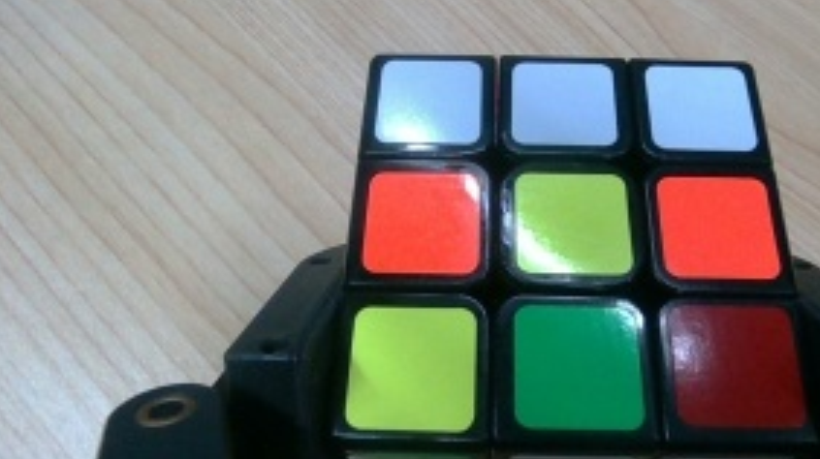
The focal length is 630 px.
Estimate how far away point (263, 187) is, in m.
0.151
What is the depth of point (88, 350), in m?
0.134
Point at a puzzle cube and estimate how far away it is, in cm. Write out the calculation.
Location: (571, 248)
Endpoints: (347, 275), (792, 275)
Apparent span = 792 - 347 = 445 px
Physical span: about 5.4 cm
Depth = focal length * physical span / apparent span = 630 * 5.4 / 445 = 7.6 cm
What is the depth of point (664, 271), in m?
0.076
